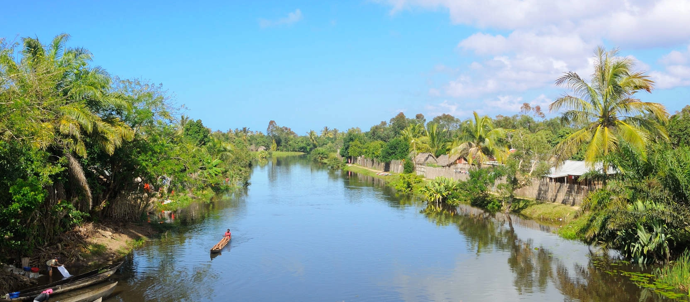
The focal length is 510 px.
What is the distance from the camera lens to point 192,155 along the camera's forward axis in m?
28.5

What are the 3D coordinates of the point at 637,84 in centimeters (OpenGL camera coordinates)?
(1203, 274, -2109)

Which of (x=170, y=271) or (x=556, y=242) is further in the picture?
(x=556, y=242)

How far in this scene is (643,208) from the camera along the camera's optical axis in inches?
625

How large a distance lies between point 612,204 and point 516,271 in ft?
13.0

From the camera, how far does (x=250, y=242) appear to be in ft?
77.8

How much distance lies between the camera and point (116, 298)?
1505 centimetres

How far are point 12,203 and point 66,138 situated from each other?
310 cm

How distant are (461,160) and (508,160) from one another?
2256cm

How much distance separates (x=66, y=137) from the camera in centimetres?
1631

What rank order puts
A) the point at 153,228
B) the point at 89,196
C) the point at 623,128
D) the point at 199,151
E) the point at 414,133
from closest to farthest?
the point at 89,196, the point at 623,128, the point at 153,228, the point at 199,151, the point at 414,133

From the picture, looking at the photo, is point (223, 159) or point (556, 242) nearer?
point (556, 242)

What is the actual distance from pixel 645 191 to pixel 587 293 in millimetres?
3766

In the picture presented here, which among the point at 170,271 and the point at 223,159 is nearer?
the point at 170,271

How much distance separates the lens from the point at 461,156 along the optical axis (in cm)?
5008

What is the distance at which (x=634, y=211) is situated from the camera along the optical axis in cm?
1609

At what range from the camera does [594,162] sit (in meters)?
21.7

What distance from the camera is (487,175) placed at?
33260 millimetres

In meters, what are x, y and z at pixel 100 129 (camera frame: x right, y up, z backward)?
(-8.46, 0.74, -17.72)

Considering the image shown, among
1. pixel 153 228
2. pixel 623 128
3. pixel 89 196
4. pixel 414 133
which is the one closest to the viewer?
pixel 89 196

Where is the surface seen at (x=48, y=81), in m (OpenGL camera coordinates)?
(-7.94, 1.85, -13.68)

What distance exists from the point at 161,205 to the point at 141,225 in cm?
372

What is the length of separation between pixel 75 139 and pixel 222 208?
62.0 ft
